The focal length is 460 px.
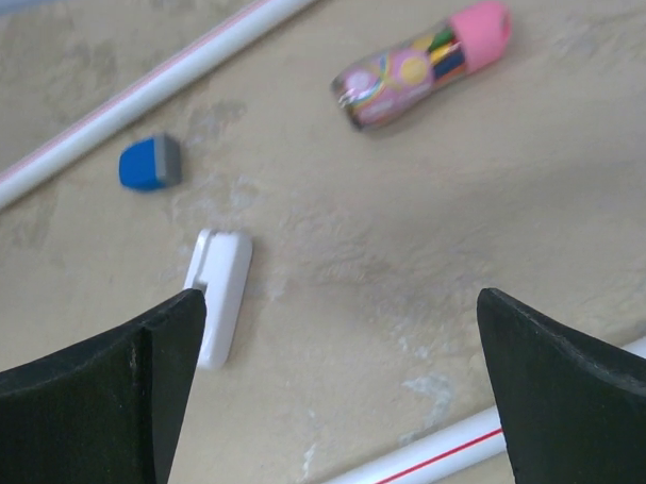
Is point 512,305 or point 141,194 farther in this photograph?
point 141,194

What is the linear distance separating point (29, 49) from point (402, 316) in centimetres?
51.8

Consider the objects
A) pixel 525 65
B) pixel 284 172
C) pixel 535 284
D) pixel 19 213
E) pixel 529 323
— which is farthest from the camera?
pixel 19 213

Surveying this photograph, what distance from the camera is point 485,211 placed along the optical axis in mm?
316

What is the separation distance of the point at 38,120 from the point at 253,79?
0.255 meters

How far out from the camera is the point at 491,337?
135 millimetres

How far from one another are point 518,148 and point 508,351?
0.774 feet

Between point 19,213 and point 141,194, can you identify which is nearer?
point 141,194

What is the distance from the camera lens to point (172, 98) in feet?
1.446

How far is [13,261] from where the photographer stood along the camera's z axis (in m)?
0.464

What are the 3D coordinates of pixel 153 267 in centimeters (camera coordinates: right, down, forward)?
(-14.5, 2.2, 40.4)

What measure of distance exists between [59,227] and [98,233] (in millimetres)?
51

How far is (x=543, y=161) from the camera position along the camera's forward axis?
0.310 m

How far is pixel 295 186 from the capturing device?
37.3cm

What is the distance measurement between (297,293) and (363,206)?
0.268 feet

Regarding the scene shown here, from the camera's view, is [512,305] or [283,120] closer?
[512,305]

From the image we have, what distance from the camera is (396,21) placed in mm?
377

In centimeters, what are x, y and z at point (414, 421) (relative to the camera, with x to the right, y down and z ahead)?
(6.1, 11.9, 29.9)

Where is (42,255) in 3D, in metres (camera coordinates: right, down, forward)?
(-0.268, 0.013, 0.452)

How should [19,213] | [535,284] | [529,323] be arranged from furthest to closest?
[19,213]
[535,284]
[529,323]

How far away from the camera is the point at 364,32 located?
0.385 meters

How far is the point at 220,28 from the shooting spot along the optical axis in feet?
1.343

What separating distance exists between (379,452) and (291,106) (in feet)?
0.910
